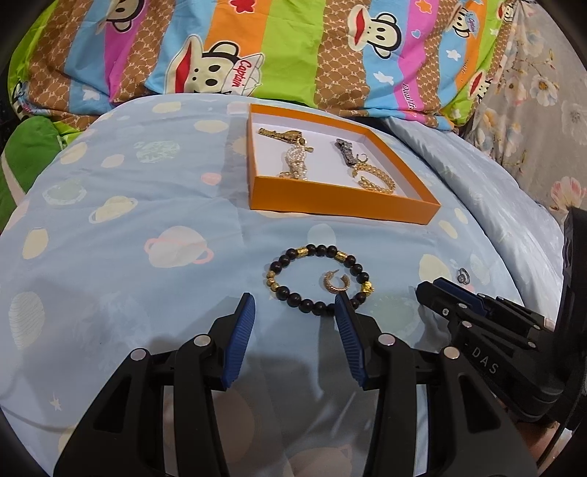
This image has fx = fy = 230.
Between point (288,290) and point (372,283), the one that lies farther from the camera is point (372,283).
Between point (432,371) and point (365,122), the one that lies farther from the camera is point (365,122).
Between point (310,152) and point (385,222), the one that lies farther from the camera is point (310,152).
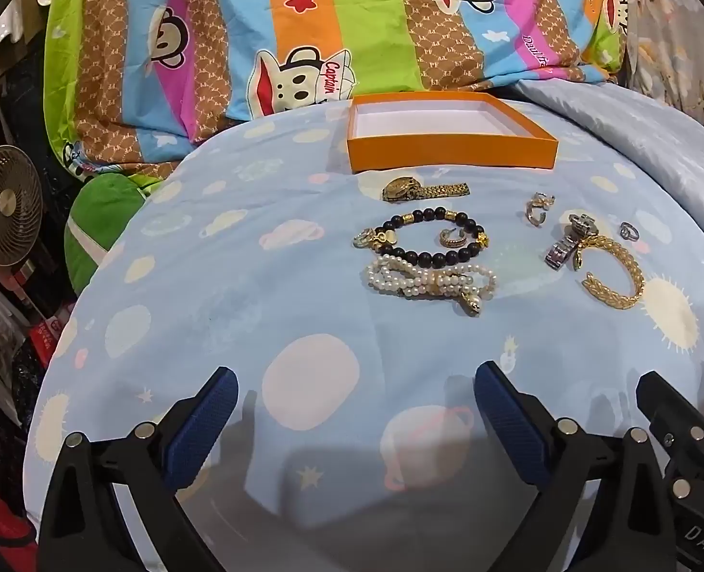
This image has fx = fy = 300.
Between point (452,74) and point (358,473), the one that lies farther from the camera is point (452,74).
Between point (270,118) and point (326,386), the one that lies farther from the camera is point (270,118).
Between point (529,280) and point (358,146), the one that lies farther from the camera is point (358,146).
